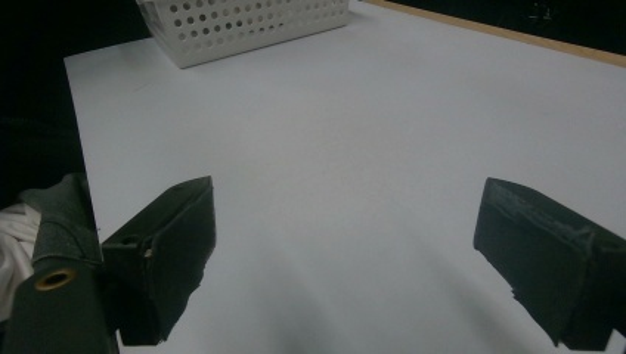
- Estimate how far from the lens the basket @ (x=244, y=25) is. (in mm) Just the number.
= 436
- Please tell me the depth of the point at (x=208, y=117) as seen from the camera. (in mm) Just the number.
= 320
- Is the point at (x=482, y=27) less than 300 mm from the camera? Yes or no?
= no
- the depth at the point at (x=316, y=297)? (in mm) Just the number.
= 169
